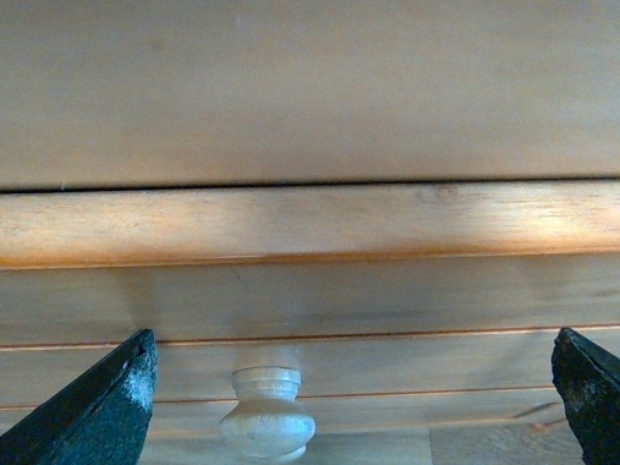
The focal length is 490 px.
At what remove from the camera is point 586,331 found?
4.29 inches

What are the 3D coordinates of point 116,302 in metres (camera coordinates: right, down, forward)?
(-0.034, 0.012, 0.085)

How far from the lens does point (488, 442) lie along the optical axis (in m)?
0.45

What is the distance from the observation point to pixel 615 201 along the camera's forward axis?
0.07 meters

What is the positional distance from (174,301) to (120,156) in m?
0.03

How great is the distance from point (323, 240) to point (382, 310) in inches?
1.06

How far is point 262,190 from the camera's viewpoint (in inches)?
2.77

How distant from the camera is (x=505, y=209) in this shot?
0.236 feet

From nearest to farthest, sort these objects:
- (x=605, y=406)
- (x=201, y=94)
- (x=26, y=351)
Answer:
(x=201, y=94), (x=605, y=406), (x=26, y=351)

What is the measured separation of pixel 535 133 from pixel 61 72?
0.06m

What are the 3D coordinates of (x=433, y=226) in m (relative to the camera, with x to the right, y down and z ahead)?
(0.018, -0.001, 0.071)

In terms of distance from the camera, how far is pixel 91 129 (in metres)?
0.06

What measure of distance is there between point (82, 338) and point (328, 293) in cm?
5.6

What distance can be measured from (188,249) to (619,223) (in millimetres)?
65

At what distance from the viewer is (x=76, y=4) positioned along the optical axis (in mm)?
55

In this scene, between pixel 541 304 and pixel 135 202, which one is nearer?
pixel 135 202

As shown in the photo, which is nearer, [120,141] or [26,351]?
[120,141]

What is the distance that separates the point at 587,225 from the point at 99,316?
85 millimetres

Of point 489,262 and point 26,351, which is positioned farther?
point 26,351

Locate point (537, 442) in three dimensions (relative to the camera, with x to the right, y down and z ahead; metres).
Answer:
(0.209, 0.192, 0.446)

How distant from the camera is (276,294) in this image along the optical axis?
0.269ft

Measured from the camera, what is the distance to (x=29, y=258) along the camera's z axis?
0.232 feet

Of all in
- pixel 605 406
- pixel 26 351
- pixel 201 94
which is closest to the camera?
pixel 201 94
